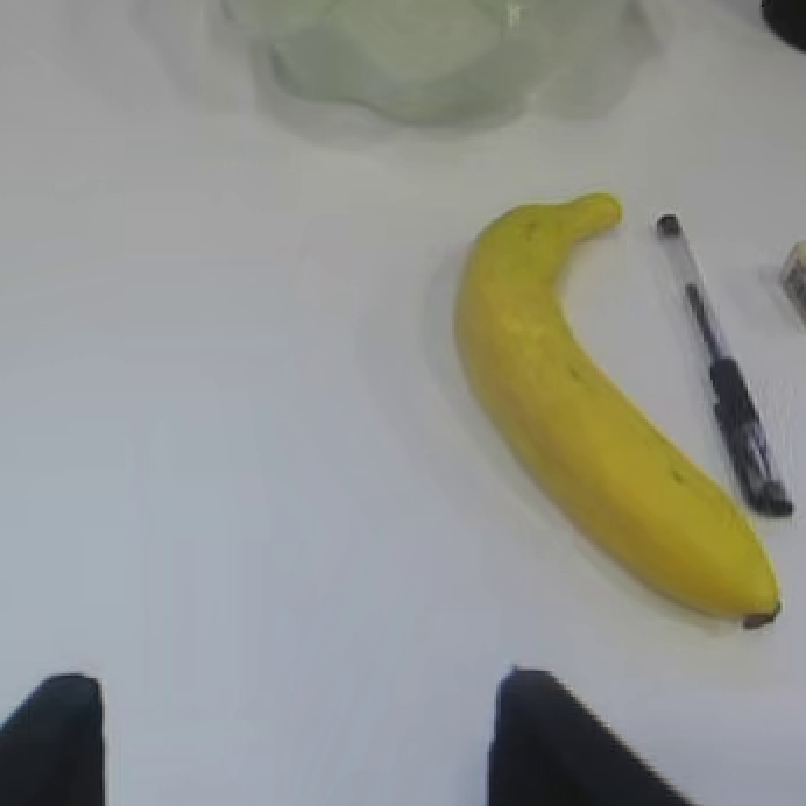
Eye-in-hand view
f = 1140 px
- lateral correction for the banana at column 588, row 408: right
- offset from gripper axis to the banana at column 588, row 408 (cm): right by 10.1; down by 5.1
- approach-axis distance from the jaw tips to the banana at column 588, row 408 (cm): 26.4
